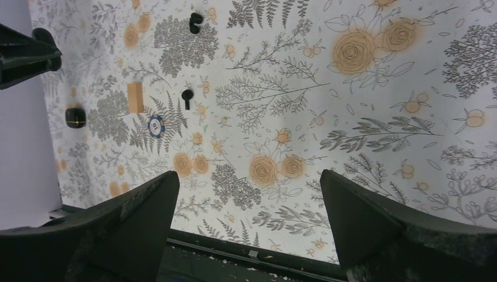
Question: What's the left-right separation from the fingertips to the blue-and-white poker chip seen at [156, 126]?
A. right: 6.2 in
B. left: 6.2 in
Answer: B.

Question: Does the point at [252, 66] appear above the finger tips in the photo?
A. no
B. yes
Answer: B.

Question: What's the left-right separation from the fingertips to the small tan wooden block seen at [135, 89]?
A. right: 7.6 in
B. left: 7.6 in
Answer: B.

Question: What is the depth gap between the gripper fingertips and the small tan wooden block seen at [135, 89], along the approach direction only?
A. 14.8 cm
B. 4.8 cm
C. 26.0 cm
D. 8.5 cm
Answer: C.

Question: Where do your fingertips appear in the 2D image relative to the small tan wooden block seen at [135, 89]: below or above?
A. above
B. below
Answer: B.

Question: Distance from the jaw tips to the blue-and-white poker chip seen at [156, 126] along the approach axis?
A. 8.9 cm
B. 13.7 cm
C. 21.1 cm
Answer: C.

